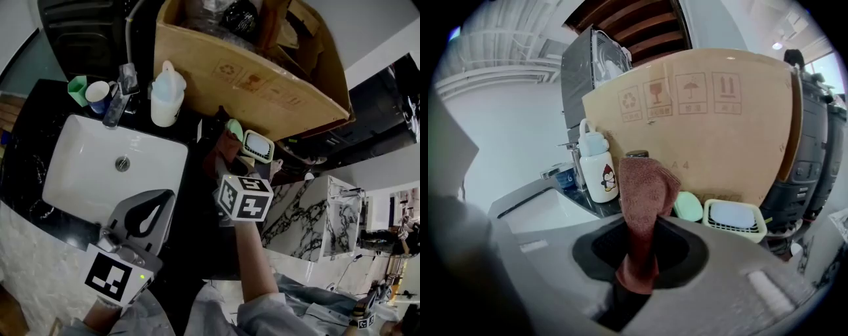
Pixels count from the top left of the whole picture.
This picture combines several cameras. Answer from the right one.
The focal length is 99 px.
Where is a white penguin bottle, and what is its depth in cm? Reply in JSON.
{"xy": [596, 172], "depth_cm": 22.2}
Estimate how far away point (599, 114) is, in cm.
22.8
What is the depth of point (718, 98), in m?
0.115
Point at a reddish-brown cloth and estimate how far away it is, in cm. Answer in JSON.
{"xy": [643, 197], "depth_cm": 8.7}
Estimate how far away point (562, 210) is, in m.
0.379
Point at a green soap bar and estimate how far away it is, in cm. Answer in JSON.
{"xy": [689, 205], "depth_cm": 18.0}
